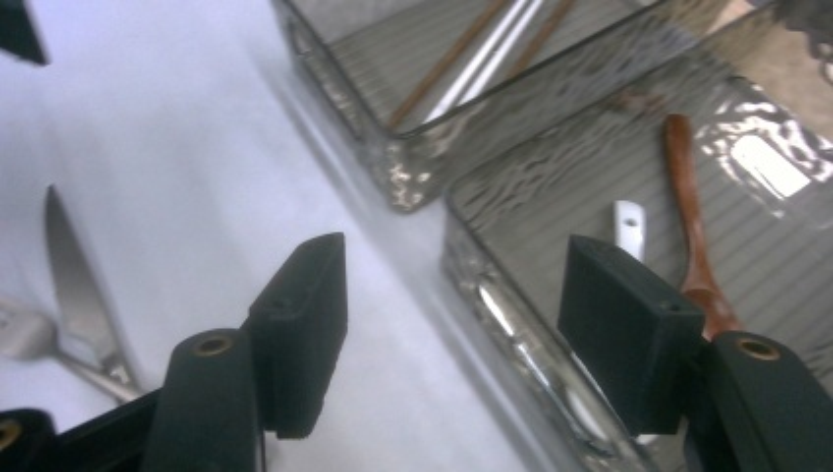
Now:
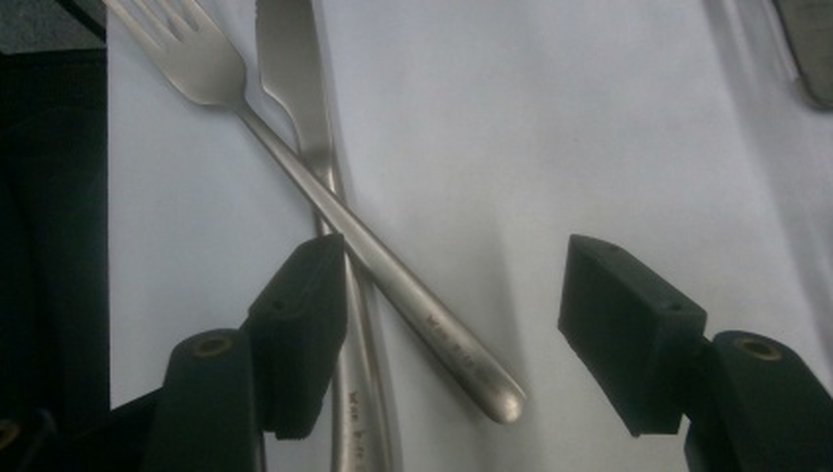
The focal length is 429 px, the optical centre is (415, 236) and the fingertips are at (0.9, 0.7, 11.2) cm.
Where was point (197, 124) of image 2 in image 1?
[27, 371]
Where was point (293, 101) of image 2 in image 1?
[90, 332]
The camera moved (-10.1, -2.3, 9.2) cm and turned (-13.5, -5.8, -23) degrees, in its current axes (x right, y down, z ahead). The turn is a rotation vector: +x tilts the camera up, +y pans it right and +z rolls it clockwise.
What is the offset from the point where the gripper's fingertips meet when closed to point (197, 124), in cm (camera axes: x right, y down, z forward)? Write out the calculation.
Match in image 1: (27, 371)
Lens distortion: small
Corrected for the turn = (27, 371) rotated by (13.5, 5.8, 23) degrees = (100, 124)
Shift in x = 100 - 197 = -97 px
Pixels from centre = 100 - 415 = -315 px
Depth = (focal length * move right - pixels from centre * move ahead) / shift = (429 * (-10.1) - (-315) * 9.2) / (-97) = (-4332.9 - (-2898)) / (-97) = -1434.9 / (-97) = 14.8 cm
Right of the camera = (x - centre x) * depth / focal length = (197 - 415) * 14.8 / 429 = -7.5 cm
Down from the camera = (y - centre y) * depth / focal length = (124 - 236) * 14.8 / 429 = -3.9 cm
From the fingertips = (right, down, depth) - fingertips = (-7.5, -3.9, 14.8) - (0.9, 0.7, 11.2) = (-8.4, -4.6, 3.6) cm
If I closed now, would that point be between the fingertips? no
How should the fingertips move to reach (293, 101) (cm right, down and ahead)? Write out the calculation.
Match in image 1: (90, 332)
Lens distortion: small
Corrected for the turn = (90, 332) rotated by (13.5, 5.8, 23) degrees = (159, 111)
Shift in x = 159 - 293 = -134 px
Pixels from centre = 159 - 415 = -256 px
Depth = (focal length * move right - pixels from centre * move ahead) / shift = (429 * (-10.1) - (-256) * 9.2) / (-134) = (-4332.9 - (-2355.2)) / (-134) = -1977.7 / (-134) = 14.8 cm
Right of the camera = (x - centre x) * depth / focal length = (293 - 415) * 14.8 / 429 = -4.2 cm
Down from the camera = (y - centre y) * depth / focal length = (101 - 236) * 14.8 / 429 = -4.7 cm
From the fingertips = (right, down, depth) - fingertips = (-4.2, -4.7, 14.8) - (0.9, 0.7, 11.2) = (-5.1, -5.4, 3.6) cm
If I closed now, would that point be between the fingertips? no
